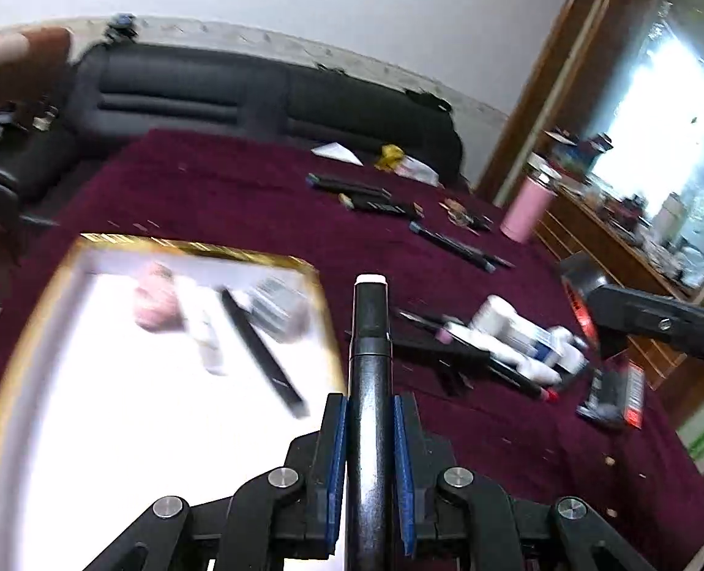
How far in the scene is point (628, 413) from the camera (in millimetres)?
355

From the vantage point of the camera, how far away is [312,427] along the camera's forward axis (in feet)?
0.867

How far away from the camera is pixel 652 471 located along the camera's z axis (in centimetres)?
32.9

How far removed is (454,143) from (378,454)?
182.0 centimetres

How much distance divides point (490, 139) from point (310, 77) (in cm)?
104.2

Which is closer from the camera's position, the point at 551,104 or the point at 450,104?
the point at 551,104

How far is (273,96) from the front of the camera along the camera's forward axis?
4.408 ft

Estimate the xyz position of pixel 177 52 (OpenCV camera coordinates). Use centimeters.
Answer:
(-70.7, -95.2, 118.5)

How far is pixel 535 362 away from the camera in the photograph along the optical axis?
39.3 centimetres

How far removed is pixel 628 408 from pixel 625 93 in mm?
1536

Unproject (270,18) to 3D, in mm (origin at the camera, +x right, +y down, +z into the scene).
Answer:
(-363, -1182, 1321)

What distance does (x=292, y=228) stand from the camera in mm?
490

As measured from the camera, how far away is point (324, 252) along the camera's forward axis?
1.548ft

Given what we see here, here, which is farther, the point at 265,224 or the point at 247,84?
the point at 247,84

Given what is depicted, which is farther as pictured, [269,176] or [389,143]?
[389,143]

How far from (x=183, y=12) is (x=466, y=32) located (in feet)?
4.332

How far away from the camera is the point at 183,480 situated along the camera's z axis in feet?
0.649

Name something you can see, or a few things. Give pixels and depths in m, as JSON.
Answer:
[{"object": "black pen", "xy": [261, 353], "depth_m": 0.288}, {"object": "black marker", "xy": [369, 387], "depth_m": 0.120}]
